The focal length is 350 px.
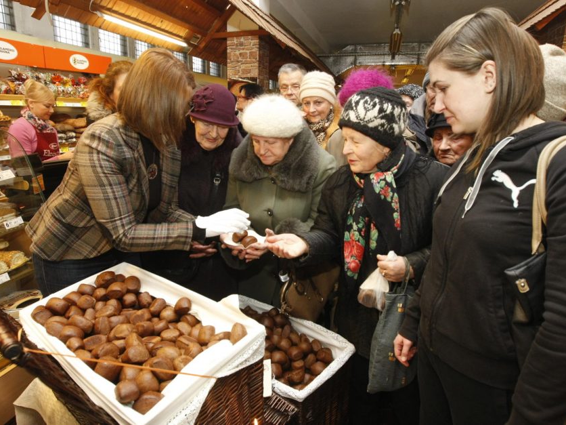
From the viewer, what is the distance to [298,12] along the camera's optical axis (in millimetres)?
8263

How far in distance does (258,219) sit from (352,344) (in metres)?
0.83

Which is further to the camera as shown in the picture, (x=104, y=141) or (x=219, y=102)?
(x=219, y=102)

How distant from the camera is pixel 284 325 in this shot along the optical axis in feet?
5.98

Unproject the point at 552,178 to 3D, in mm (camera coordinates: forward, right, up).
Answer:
(778, 582, 73)

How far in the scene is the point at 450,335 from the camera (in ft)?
3.36

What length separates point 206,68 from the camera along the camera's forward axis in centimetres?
1325

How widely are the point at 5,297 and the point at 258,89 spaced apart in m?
2.93

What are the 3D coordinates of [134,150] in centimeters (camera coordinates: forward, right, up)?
(153, -65, 27)

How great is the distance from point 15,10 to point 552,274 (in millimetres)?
8412

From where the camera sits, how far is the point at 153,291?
1.35m

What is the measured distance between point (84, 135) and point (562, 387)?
5.70 feet

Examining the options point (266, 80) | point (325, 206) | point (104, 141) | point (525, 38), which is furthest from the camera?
point (266, 80)

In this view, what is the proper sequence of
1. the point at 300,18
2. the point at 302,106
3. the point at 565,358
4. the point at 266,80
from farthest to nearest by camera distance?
the point at 300,18
the point at 266,80
the point at 302,106
the point at 565,358

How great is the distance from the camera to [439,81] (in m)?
1.03

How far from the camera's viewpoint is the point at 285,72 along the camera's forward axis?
10.6 feet

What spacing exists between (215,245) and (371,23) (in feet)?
31.1

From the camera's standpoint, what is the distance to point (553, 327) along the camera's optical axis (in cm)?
77

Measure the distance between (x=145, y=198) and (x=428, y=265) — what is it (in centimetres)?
125

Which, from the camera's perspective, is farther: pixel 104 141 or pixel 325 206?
pixel 325 206

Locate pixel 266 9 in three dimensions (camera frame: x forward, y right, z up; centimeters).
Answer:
(624, -30, 360)

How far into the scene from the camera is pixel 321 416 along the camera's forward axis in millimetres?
1639

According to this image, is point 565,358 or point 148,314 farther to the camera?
point 148,314
